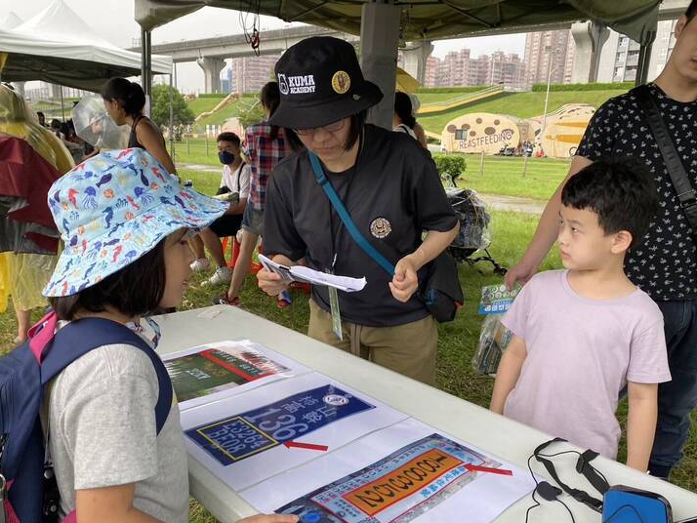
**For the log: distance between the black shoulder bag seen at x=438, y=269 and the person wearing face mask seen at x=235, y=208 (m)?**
2.70

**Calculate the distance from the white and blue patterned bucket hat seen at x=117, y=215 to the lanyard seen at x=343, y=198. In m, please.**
0.73

